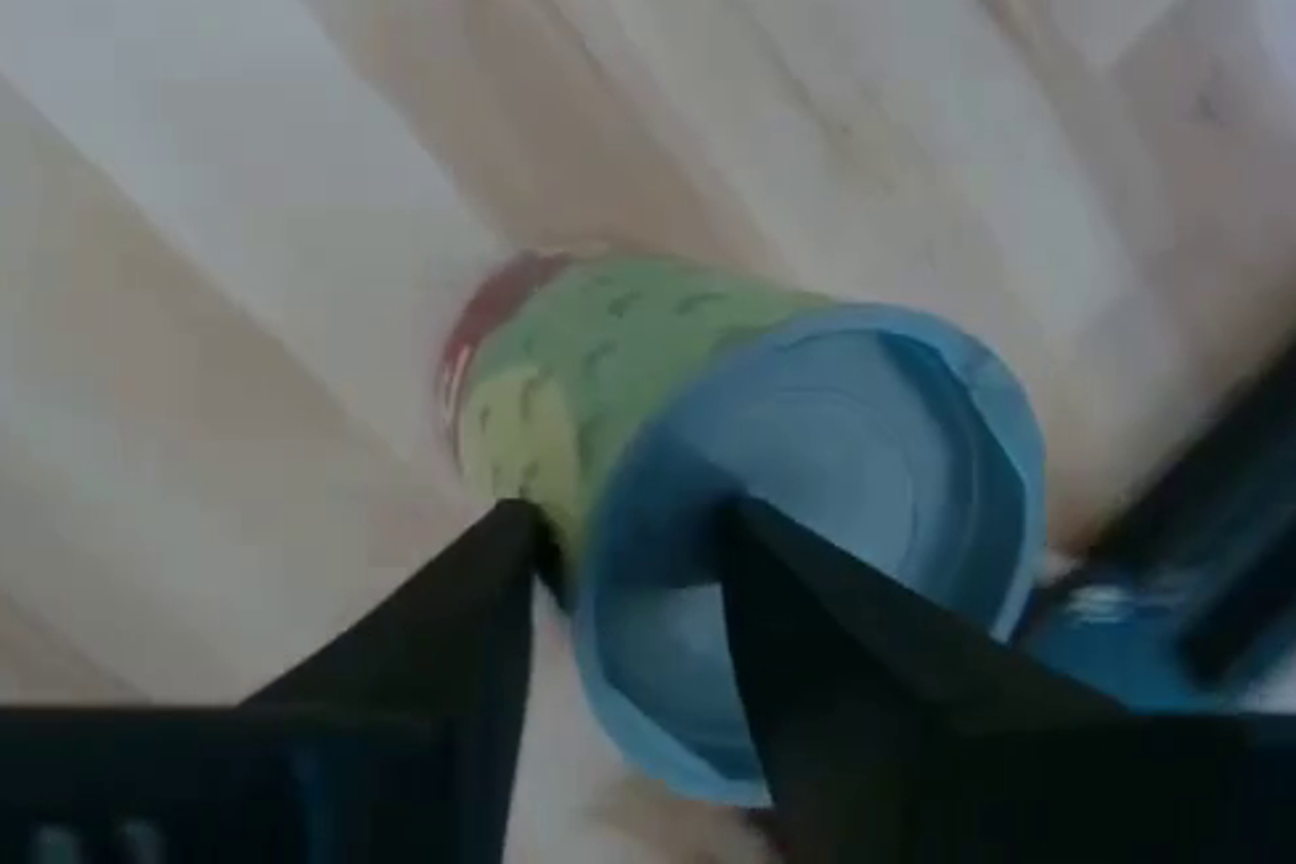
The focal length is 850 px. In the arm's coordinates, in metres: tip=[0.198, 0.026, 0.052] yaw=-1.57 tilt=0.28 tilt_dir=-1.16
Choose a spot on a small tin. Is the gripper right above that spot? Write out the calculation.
Small tin: pixel (751, 481)
Going straight down, the gripper lands at: (630, 535)
Gap right in the picture: about 0.012 m
Gap up in the picture: about 0.009 m
Picture right, in the arm's axes = (cos(yaw), sin(yaw)) = (cos(-1.57), sin(-1.57)) = (0.001, -1.000)
Picture up, in the arm's axes = (-sin(yaw), cos(yaw)) = (1.000, 0.001)
Move = gap right * picture right + gap up * picture up = 0.012 * (0.001, -1.000) + 0.009 * (1.000, 0.001) = (0.009, -0.012) m
Target = tip + move = (0.198, 0.026) + (0.009, -0.012) = (0.207, 0.014) m
Distance to move = sqrt(0.009^2 + (-0.012)^2) = 0.015 m
Lined up (within 0.02 m)? 0.015 < 0.02, so yes
